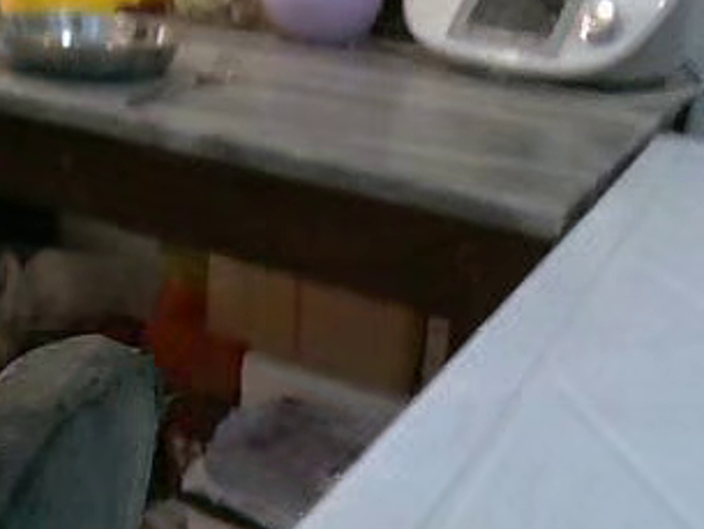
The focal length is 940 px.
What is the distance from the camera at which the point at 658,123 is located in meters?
0.829

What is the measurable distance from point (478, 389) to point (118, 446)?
0.219 meters

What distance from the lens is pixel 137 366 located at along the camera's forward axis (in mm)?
95

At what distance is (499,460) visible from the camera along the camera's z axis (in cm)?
25.5

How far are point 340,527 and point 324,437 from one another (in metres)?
0.929

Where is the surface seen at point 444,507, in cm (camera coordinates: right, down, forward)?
(2.3, 6.1, 23.0)

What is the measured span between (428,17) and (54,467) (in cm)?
95.4

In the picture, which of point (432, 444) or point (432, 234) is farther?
point (432, 234)

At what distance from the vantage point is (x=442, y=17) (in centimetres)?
97.5

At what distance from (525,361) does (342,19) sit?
29.94 inches

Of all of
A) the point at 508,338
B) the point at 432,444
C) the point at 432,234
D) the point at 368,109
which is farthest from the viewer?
the point at 368,109

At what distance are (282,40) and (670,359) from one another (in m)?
0.765

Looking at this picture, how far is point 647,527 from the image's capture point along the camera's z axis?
0.757ft

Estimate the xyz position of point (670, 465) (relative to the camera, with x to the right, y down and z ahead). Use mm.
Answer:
(93, 58, 262)

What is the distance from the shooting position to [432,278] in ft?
2.007

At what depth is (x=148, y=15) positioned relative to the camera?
112.3cm

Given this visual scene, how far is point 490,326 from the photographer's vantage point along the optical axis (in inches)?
13.72

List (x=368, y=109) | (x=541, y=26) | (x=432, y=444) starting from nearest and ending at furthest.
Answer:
1. (x=432, y=444)
2. (x=368, y=109)
3. (x=541, y=26)

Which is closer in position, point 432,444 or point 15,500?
point 15,500

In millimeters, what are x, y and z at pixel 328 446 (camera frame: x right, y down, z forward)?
(-28, 220, 1115)

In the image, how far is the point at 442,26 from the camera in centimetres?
96.9

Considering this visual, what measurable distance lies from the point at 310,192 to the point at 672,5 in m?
0.473

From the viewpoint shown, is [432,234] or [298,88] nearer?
[432,234]
